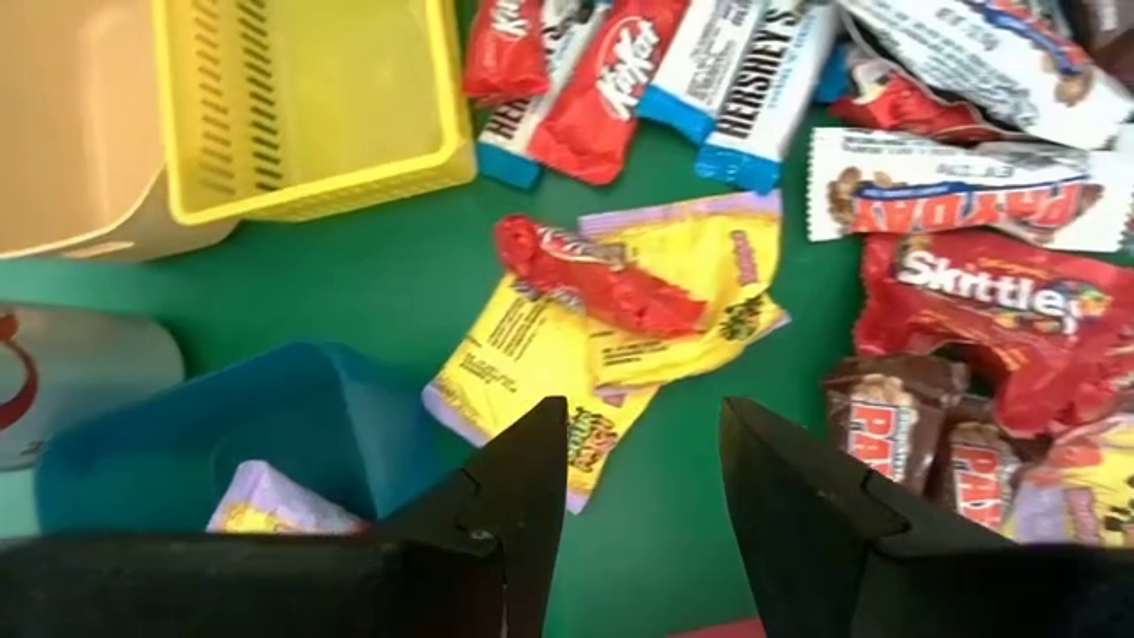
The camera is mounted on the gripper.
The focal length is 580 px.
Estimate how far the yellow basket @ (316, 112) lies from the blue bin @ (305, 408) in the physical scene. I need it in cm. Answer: Approx. 13.6 cm
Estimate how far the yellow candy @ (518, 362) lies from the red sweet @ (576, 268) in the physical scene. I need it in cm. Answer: Approx. 4.7 cm
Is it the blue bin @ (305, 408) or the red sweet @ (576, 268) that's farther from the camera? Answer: The blue bin
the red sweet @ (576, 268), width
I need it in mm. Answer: Approx. 26 mm
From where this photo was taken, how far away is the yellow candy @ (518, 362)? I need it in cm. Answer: Approx. 22.8 cm
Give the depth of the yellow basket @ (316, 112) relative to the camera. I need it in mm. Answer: Approx. 264 mm
